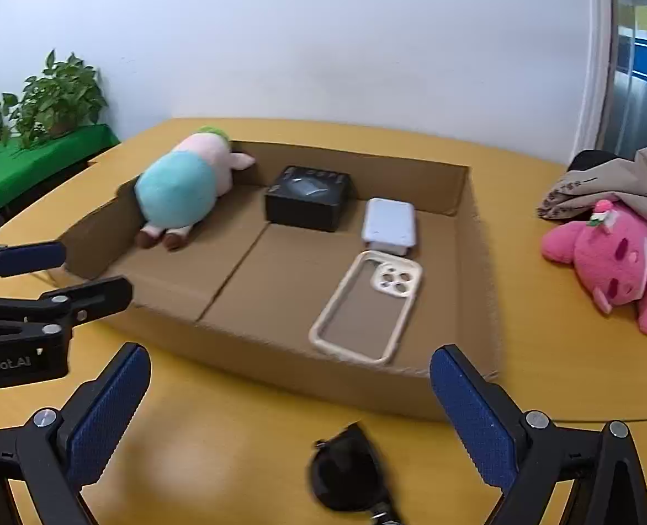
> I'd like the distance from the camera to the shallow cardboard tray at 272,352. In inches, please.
8.4
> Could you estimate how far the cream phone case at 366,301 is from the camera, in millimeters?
342
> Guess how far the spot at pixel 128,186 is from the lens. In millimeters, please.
377
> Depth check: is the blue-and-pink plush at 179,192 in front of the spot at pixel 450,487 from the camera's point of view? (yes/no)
no
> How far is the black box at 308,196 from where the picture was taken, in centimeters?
42.5
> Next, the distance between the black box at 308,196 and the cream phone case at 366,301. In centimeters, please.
16.2
